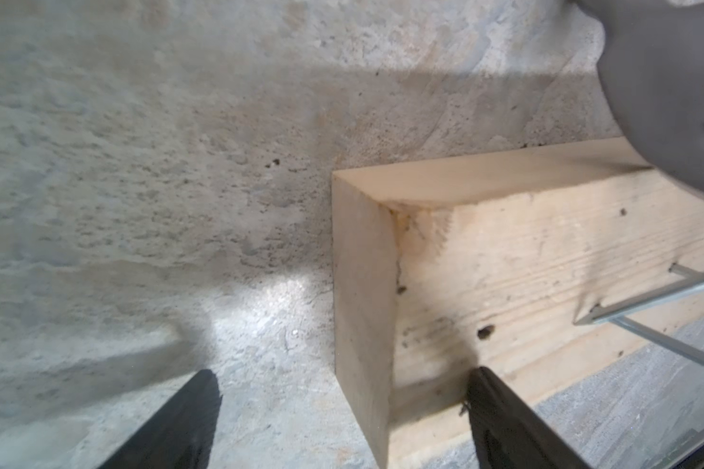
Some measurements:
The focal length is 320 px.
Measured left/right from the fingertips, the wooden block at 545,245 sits 52 mm right.
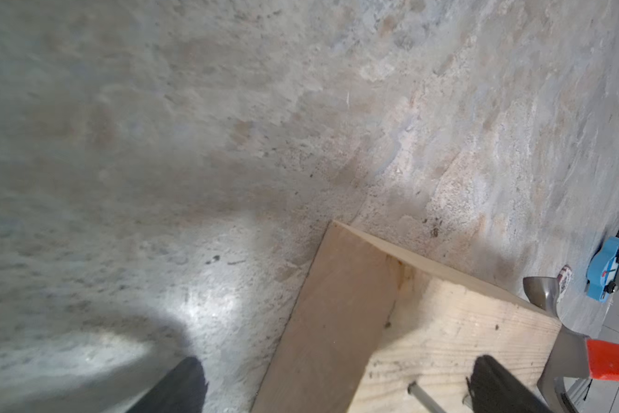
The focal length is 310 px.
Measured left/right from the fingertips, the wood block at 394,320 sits 16 mm right.
